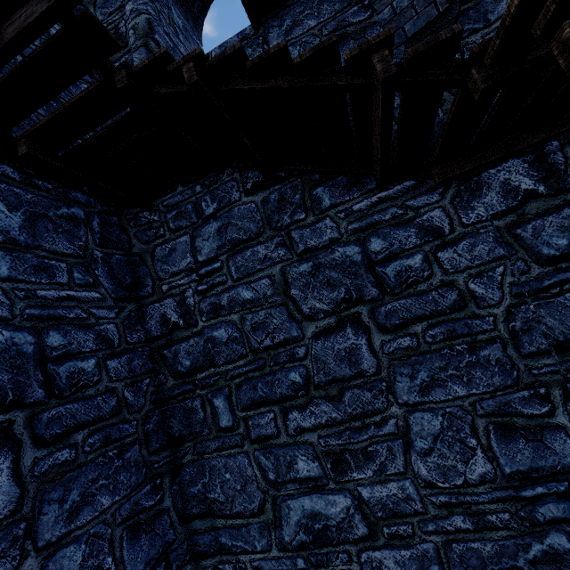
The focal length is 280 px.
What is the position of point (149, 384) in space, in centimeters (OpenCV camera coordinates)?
(-191, 140, 402)

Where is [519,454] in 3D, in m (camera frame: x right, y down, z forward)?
(2.35, 1.70, 2.86)

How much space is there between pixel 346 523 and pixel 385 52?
447 cm

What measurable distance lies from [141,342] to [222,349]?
123cm

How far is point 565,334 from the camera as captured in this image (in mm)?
2824

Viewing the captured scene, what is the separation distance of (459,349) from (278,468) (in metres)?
2.59

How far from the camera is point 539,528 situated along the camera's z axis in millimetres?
2760

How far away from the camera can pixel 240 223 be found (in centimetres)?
404

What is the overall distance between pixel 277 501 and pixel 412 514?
1.56 meters

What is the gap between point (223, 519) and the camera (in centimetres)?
374

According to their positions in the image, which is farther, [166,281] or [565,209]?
[166,281]

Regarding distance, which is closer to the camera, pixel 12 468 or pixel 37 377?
pixel 12 468

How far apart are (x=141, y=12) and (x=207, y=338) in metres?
5.36

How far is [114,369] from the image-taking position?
3.69 m

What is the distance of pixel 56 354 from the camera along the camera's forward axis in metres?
3.11

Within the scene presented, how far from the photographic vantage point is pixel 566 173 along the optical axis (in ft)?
9.63

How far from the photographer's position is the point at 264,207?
3.95 metres

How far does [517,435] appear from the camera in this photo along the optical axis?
2873 mm

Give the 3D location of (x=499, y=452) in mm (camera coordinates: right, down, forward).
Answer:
(2186, 1713, 2908)

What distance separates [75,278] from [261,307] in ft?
7.83

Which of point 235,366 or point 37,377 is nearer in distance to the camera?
point 37,377

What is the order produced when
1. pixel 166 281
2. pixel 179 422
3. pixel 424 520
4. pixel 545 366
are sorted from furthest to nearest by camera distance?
pixel 166 281 → pixel 179 422 → pixel 424 520 → pixel 545 366

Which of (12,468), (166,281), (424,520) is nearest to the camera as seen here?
(12,468)
